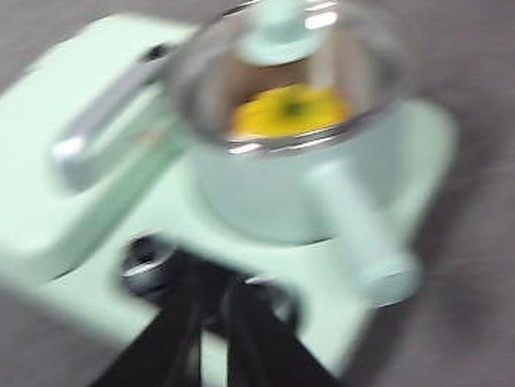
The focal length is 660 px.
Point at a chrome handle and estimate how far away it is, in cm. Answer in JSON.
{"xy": [72, 156], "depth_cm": 44.2}
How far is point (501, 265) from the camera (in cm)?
44.8
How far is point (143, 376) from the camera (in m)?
0.086
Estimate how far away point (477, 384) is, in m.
0.393
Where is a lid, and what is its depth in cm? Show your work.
Pixel: (295, 69)
Edges: (171, 97), (401, 44)
Size in the image = √((401 − 171)² + (97 − 44)²) = 236 px
Physical size ≈ 14.8 cm
Distance from the camera = focal length × physical size ÷ size in the image = 660 × 14.8 ÷ 236 = 41.4 cm
